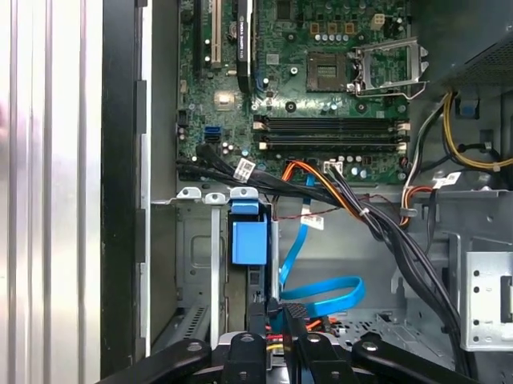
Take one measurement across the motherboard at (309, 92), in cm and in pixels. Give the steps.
Actual span ≈ 23.3 cm
Edge pixels: (179, 92), (403, 92)
Span in pixels = 403 − 179 = 224 px
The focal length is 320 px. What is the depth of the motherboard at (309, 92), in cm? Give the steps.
Depth = focal length × actual span ÷ span in pixels = 320 × 23.3 ÷ 224 = 33.3 cm
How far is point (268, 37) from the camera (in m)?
0.340
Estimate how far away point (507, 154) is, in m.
0.337
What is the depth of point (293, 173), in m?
0.324
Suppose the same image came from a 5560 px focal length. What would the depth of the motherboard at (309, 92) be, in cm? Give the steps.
Depth = focal length × actual span ÷ span in pixels = 5560 × 23.3 ÷ 224 = 578.3 cm
